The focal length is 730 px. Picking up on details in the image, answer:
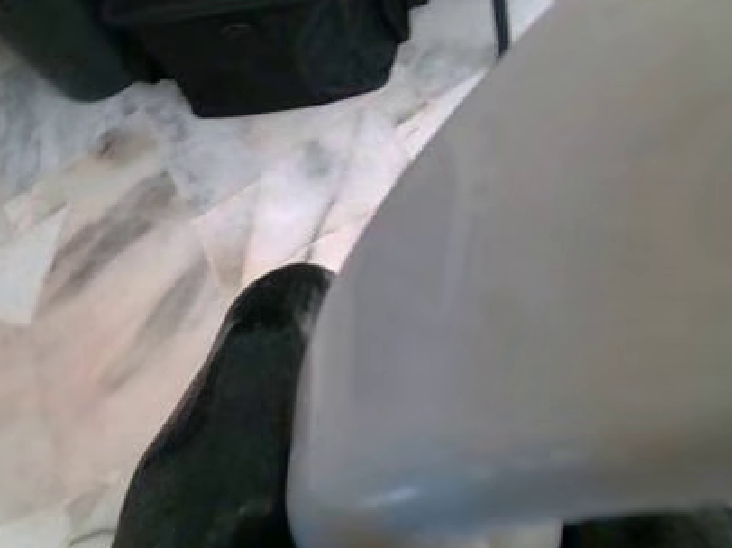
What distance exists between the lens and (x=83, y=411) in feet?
3.092

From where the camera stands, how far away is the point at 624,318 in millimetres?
62

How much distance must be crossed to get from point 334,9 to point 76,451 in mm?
654

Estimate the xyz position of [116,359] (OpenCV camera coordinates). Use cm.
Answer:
(-34.0, 11.6, 96.1)

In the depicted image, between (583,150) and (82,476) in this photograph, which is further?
(82,476)

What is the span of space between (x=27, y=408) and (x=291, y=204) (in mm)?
458

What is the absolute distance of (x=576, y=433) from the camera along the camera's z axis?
63 mm

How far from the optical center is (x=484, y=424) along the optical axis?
2.59 inches

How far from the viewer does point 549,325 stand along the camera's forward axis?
0.215ft

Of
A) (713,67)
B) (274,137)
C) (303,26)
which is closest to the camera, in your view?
(713,67)

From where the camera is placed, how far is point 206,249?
0.988 metres

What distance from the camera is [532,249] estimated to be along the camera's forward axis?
0.221 feet

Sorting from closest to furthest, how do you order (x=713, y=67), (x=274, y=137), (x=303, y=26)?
(x=713, y=67) < (x=303, y=26) < (x=274, y=137)

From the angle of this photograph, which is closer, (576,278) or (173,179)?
(576,278)

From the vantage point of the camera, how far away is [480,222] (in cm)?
7.1

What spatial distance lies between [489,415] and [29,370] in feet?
3.455

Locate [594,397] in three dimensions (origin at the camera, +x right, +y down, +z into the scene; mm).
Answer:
(19, 10, 62)

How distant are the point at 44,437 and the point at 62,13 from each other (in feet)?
1.966

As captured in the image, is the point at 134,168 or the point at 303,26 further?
the point at 134,168

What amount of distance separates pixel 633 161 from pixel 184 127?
3.575 feet

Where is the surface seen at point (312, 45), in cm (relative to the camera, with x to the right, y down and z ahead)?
(-7.0, -29.5, 91.9)

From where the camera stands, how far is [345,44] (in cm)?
92.9

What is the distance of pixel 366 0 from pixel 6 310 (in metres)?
0.688
